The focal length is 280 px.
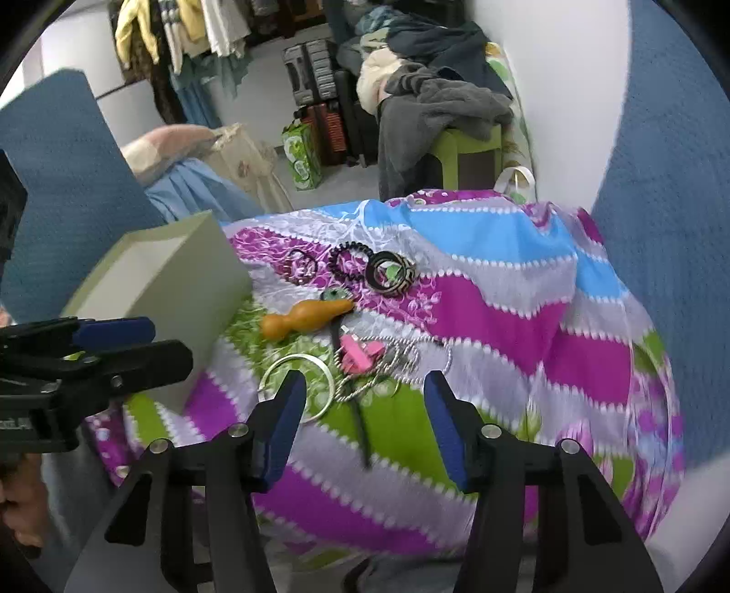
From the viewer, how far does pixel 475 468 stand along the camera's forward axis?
62 mm

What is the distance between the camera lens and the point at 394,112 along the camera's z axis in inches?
23.93

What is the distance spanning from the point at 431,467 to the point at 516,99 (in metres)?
0.941

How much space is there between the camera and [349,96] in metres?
1.172

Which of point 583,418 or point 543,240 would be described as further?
point 543,240

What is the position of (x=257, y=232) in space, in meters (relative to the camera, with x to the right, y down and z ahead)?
(-0.142, -0.097, 0.351)

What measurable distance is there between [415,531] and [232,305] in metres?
0.273

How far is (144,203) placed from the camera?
386mm

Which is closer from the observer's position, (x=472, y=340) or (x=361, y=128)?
(x=472, y=340)

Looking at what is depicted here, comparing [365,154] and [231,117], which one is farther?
[231,117]

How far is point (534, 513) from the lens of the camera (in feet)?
0.392

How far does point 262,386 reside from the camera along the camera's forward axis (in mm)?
224

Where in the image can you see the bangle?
(331, 387)

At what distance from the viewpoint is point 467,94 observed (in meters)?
0.458

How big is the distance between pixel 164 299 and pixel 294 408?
0.179 metres

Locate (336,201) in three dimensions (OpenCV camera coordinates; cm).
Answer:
(-12.9, -49.6, 129.1)

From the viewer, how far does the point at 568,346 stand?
191mm

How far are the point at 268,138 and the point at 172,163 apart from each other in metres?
1.952
